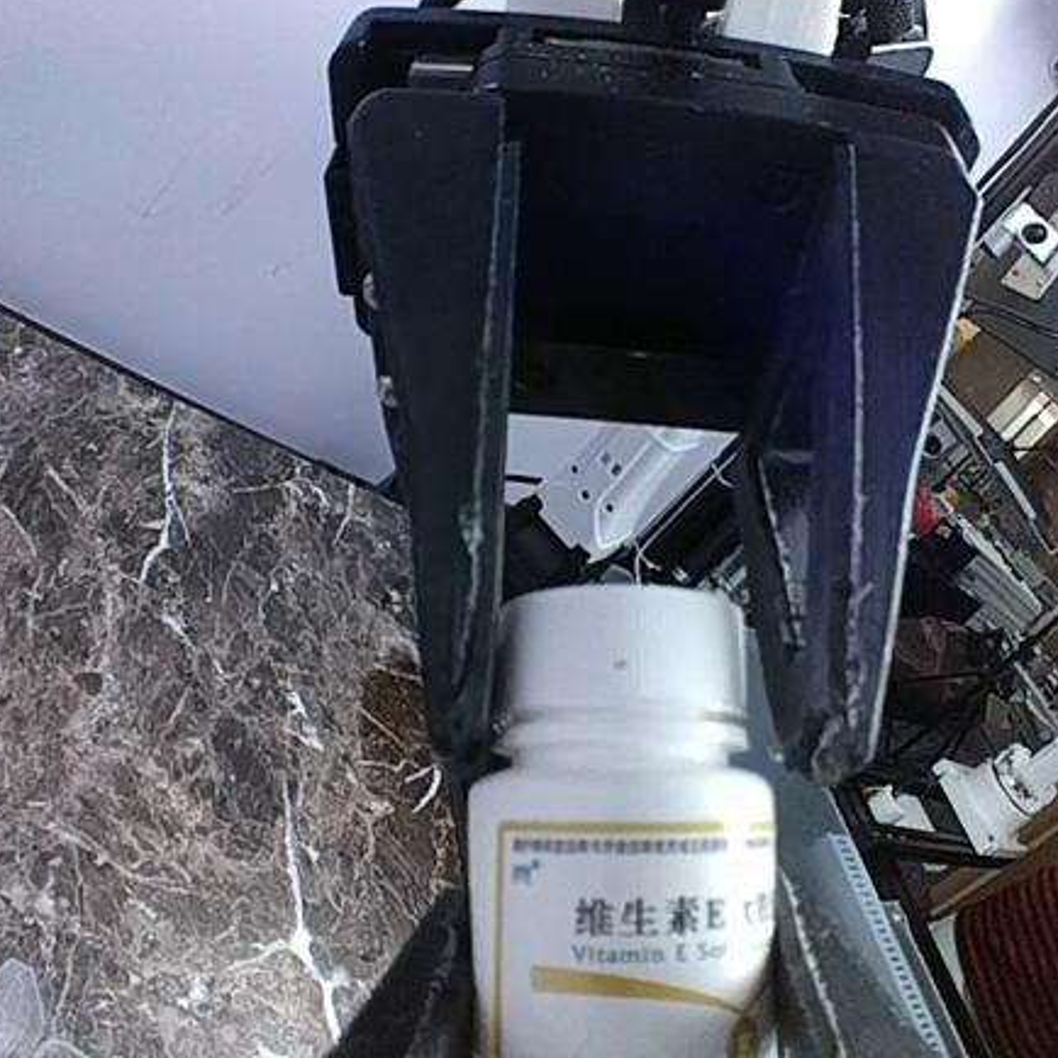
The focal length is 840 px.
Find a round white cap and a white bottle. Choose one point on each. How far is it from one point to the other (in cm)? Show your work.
Round white cap: at (622, 649), depth ≈ 8.1 cm
White bottle: at (622, 873), depth ≈ 7.0 cm
Offset across the image ≈ 1.9 cm
Depth offset = 8.1 - 7.0 = 1.1 cm
Total distance = √(offset across the image² + depth offset²) = √(1.9² + 1.1²) = 2.2 cm
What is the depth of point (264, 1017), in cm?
31.5
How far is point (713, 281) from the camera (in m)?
0.130
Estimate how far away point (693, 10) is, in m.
0.141
